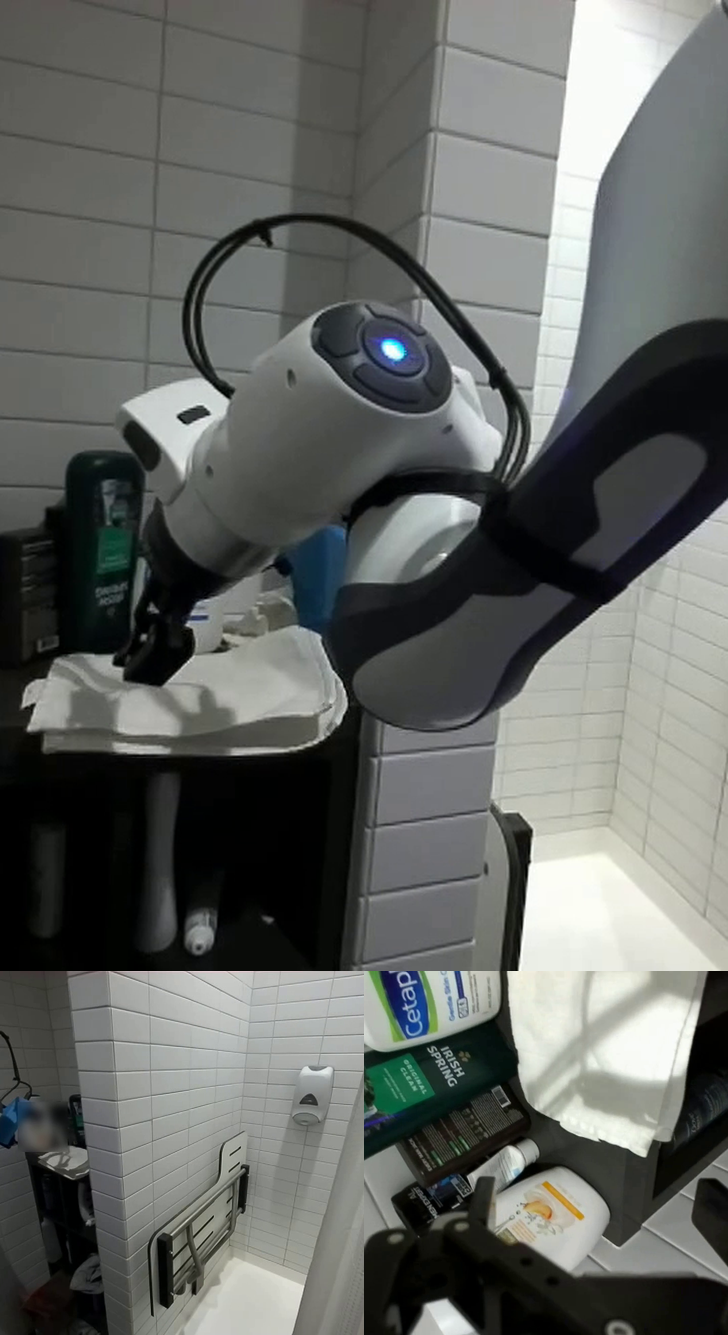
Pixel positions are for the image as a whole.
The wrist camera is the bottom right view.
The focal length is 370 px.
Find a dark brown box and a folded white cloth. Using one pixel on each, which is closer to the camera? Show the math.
Dark brown box: at (466, 1135), depth ≈ 39.0 cm
Folded white cloth: at (598, 1052), depth ≈ 28.4 cm
Compare the depths: 28.4 < 39.0
Closer to the camera: folded white cloth
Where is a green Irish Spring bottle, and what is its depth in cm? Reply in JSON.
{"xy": [380, 1102], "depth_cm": 31.6}
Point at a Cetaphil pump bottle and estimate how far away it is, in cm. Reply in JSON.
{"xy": [430, 1001], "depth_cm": 31.2}
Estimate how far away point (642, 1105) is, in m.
0.278
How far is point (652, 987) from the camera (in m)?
0.231
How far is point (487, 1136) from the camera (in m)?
0.396
